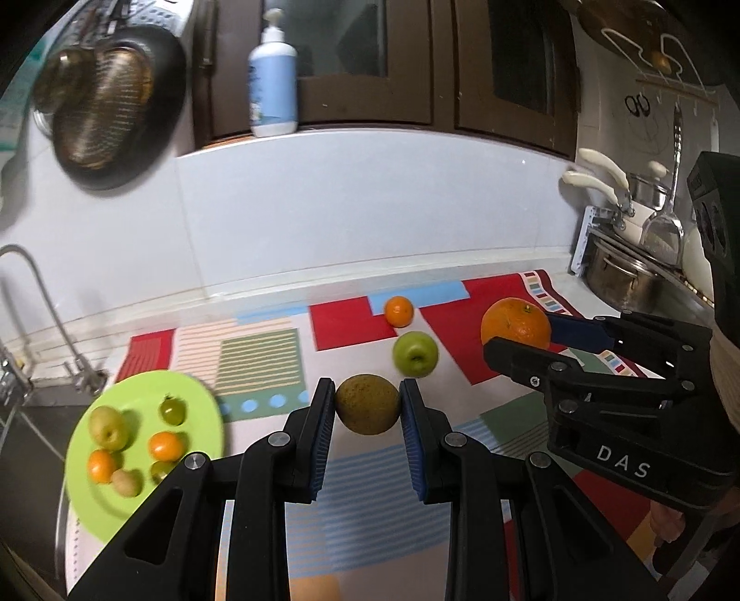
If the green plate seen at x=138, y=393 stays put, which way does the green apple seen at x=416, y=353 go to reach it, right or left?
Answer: left
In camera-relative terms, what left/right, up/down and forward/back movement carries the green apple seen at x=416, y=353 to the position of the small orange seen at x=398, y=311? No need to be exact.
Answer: left: 0.01 m, then up: 0.04 m, then forward: 0.08 m
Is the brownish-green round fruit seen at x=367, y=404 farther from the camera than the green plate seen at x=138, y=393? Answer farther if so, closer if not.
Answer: closer
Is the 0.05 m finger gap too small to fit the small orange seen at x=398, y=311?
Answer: no
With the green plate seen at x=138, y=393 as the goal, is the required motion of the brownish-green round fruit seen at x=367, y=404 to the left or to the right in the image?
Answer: left
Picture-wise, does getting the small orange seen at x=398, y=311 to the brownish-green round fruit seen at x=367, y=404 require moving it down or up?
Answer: down
